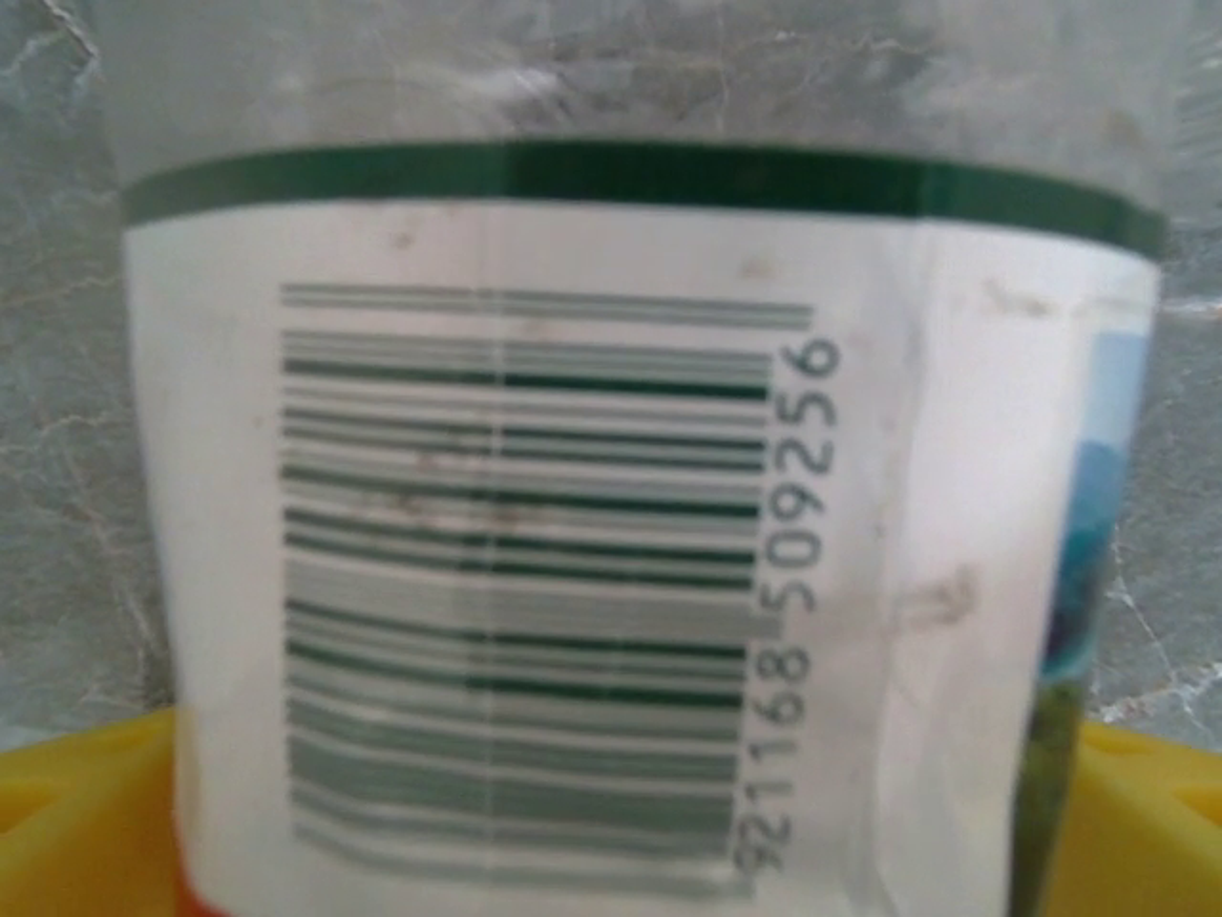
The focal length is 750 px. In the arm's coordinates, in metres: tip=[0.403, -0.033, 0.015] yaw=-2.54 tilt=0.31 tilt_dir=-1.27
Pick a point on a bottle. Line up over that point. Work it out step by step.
Bottle: at (638, 377)
Going straight down, the gripper lands at: (609, 725)
Error right in the image ≈ -0.001 m
Error up in the image ≈ 0.047 m
Image right, in the arm's axes = (cos(yaw), sin(yaw)) = (cos(-2.54), sin(-2.54)) = (-0.824, -0.566)
Image up, in the arm's axes = (-sin(yaw), cos(yaw)) = (0.566, -0.824)
Move = error right × image right + error up × image up = -0.001 × (-0.824, -0.566) + 0.047 × (0.566, -0.824) = (0.027, -0.038) m
Goal = tip + move = (0.403, -0.033) + (0.027, -0.038) = (0.430, -0.071) m
Length of the move = √(0.027² + (-0.038)²) = 0.047 m
Lined up to begin with (within 0.02 m)? 0.047 ≥ 0.02, so no
